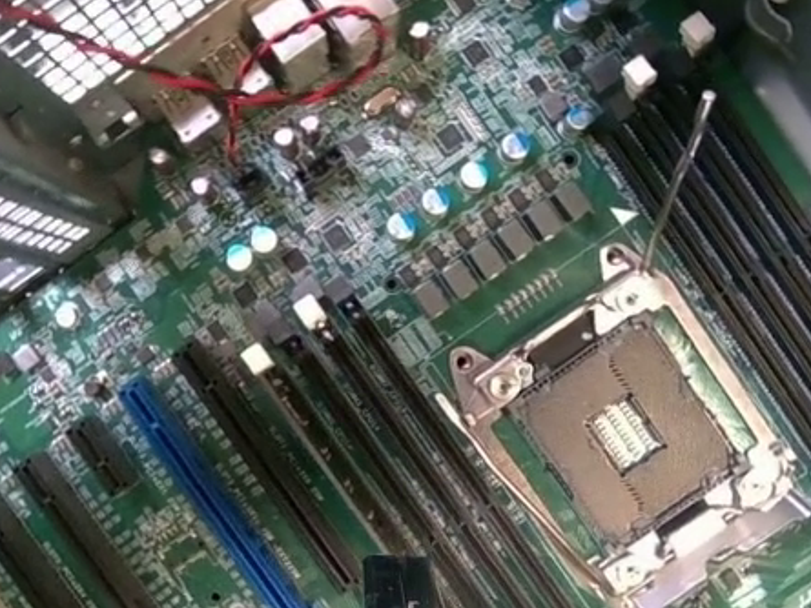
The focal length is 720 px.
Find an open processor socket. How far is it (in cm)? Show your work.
Pixel: (627, 439)
Edge pixels: (549, 329), (712, 562)
Size in the image = sqrt((712 - 549)**2 + (562 - 329)**2) = 284 px
Physical size ~ 8.4 cm
Distance from the camera = focal length * physical size / size in the image = 720 * 8.4 / 284 = 21.3 cm
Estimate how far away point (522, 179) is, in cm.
22.0
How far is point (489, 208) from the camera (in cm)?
21.9
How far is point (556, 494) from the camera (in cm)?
22.3
